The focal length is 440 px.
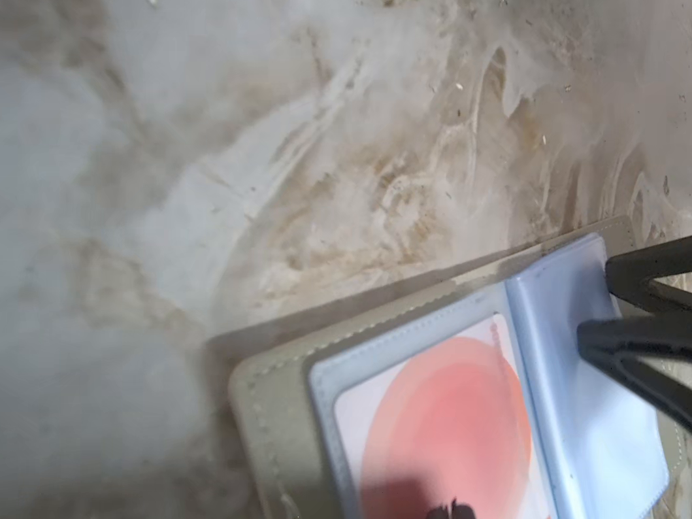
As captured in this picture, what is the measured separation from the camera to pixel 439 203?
120mm

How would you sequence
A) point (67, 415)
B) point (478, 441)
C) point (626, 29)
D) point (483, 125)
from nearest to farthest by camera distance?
point (67, 415)
point (478, 441)
point (483, 125)
point (626, 29)

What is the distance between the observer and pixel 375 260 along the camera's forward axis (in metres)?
0.109

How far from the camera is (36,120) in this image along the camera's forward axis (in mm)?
84

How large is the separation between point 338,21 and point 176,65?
0.040 metres

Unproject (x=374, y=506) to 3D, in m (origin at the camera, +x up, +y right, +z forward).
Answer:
(-0.050, 0.007, 0.093)

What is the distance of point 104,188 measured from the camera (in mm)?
87

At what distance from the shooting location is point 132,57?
0.092 metres

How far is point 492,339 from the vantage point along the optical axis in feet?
0.381

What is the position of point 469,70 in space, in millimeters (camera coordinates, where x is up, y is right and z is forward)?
(53, 38, 132)

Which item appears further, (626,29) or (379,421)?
(626,29)

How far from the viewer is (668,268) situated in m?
0.123

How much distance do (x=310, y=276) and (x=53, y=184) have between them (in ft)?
0.144

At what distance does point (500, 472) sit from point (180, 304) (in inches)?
3.40

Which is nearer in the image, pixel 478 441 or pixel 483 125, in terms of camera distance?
pixel 478 441

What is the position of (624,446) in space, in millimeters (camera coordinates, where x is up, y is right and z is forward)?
(-63, 99, 137)

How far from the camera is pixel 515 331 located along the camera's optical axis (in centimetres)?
12.2

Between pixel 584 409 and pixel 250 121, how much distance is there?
122mm

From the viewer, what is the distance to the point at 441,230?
0.391 feet

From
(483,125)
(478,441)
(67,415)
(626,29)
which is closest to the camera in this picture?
(67,415)

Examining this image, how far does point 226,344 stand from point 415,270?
48 mm
